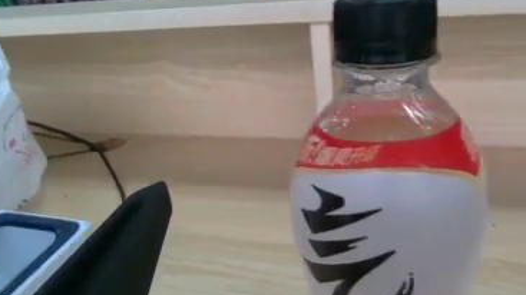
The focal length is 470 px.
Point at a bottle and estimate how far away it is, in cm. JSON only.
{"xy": [387, 216], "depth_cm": 13.0}
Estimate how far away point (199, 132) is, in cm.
63.5
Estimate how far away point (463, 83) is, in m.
0.485
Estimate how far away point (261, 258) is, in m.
0.385
